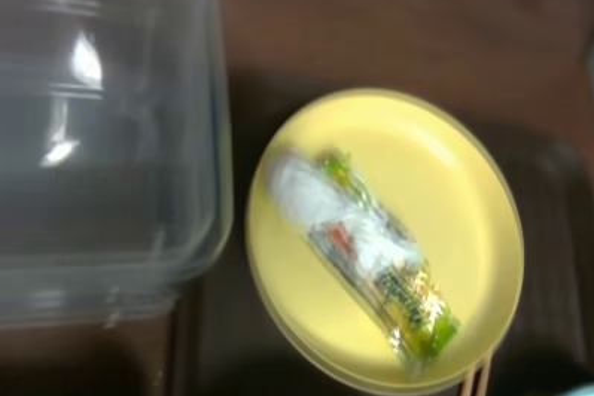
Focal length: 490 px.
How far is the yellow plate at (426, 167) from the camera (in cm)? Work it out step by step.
True span ≈ 18.5 cm
Edges: (288, 120), (480, 361)
Apparent span = sqrt((480 - 288)^2 + (361 - 120)^2) = 308 px
Distance = focal length * true span / apparent span = 490 * 18.5 / 308 = 29.4 cm
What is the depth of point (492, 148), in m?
0.36
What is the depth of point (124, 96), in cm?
27.9
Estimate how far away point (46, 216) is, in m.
0.25
